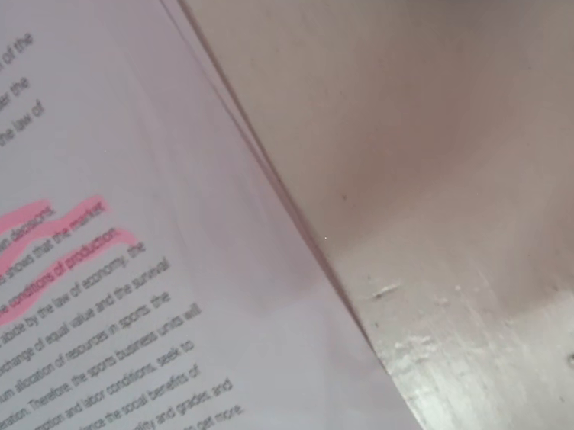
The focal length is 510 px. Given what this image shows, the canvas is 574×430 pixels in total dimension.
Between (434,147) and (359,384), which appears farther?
(359,384)

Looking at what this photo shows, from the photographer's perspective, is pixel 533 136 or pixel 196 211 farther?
pixel 196 211

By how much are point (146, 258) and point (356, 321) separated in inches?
2.15

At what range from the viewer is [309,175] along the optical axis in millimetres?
118

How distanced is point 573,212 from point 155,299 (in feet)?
0.338

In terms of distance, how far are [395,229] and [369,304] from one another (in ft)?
0.062

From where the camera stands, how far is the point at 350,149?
0.113m

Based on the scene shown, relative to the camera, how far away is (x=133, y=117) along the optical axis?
0.417 feet

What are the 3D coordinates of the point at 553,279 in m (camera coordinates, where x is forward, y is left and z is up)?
(0.107, -0.059, -0.014)

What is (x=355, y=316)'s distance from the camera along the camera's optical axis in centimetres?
12.4

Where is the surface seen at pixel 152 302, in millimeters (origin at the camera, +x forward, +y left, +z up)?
(140, 33, -21)

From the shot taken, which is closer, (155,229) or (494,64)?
(494,64)

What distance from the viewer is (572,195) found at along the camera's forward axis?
0.101m

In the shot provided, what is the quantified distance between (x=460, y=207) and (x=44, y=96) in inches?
3.98

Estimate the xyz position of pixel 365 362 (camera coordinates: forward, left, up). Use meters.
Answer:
(0.127, -0.020, -0.034)

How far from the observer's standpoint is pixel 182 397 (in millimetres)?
146

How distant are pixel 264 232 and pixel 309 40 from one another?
43 mm

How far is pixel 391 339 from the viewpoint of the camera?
0.404ft

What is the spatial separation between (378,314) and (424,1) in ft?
0.221

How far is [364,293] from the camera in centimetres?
12.2

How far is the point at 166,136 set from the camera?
0.413 feet
